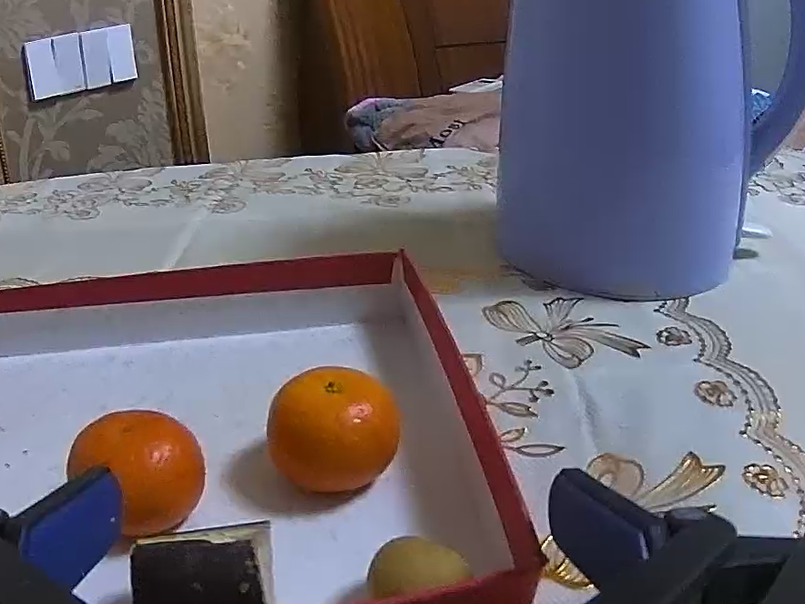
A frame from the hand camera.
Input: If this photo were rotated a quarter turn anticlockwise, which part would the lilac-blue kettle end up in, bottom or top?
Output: top
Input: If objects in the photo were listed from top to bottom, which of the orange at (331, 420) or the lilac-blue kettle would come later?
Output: the orange
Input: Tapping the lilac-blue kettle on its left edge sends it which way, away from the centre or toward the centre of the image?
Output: away from the centre
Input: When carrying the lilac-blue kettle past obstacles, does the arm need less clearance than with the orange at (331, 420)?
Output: no
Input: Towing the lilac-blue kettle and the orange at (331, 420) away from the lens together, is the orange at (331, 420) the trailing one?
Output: yes
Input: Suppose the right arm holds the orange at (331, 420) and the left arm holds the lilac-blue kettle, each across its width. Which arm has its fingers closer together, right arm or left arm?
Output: right arm
